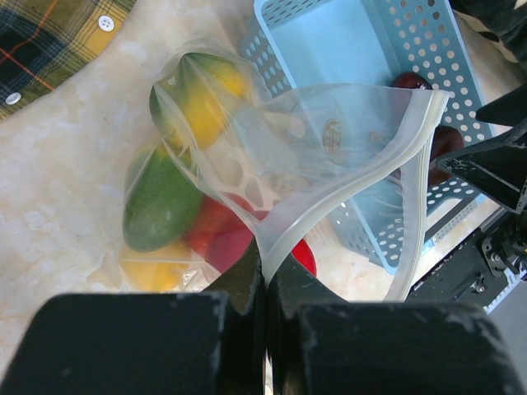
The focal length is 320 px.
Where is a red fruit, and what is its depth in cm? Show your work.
Position in the image: (408, 80)
Edge pixels: (394, 79), (427, 81)
Size in pixels = √((427 − 394)² + (81 − 79)²) = 33 px
Physical size ≈ 3.7 cm
Depth = focal length × physical size ÷ size in pixels = 320 × 3.7 ÷ 33 = 35.9 cm
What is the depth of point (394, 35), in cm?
39.5
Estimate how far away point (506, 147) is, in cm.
23.7
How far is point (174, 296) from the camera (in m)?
0.036
